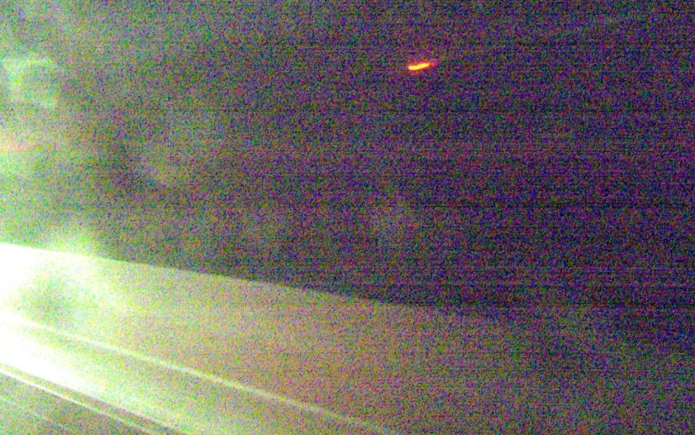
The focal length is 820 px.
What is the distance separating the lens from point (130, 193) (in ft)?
25.0

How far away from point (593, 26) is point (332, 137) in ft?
131

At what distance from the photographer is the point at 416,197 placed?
4.99 meters

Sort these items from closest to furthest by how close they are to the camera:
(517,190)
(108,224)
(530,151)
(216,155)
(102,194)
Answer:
(517,190) → (530,151) → (108,224) → (102,194) → (216,155)

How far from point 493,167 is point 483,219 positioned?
1.78 feet

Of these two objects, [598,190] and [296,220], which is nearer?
[598,190]

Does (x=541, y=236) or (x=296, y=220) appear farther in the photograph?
(x=296, y=220)

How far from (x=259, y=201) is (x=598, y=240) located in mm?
2871

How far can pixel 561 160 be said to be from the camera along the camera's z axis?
188 inches

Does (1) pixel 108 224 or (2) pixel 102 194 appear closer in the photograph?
(1) pixel 108 224

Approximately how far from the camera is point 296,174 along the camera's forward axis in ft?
20.4

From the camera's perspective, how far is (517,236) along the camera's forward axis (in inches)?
164

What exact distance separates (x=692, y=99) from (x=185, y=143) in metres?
30.8

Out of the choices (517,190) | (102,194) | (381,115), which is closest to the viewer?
(517,190)

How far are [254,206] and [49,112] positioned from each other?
39.8 meters

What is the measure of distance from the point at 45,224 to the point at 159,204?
1.15 m

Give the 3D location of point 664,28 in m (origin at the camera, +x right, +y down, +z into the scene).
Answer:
(13.91, -8.02, 34.47)

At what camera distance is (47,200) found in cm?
840

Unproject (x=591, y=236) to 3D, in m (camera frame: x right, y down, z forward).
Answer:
(1.18, 0.09, 3.90)

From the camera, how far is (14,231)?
748 cm

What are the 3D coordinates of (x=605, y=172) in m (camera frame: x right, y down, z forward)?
(1.40, -0.23, 4.35)

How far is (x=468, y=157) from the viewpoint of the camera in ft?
17.4

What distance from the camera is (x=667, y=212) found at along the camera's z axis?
12.5ft
